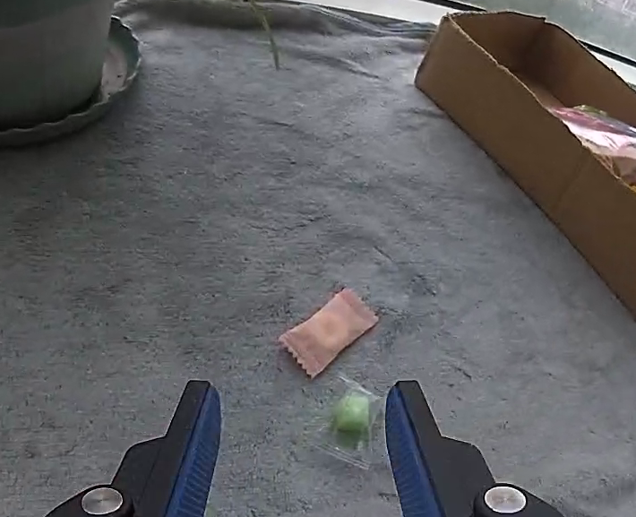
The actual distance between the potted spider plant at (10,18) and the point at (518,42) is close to 42.0 centimeters.
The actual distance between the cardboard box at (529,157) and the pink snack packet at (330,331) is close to 20.0 centimeters.
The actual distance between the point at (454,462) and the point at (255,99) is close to 29.1 centimeters.
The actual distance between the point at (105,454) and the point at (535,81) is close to 48.1 centimeters.
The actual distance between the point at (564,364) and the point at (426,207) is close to 12.1 centimeters.
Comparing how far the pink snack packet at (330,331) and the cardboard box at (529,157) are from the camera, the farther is the cardboard box.
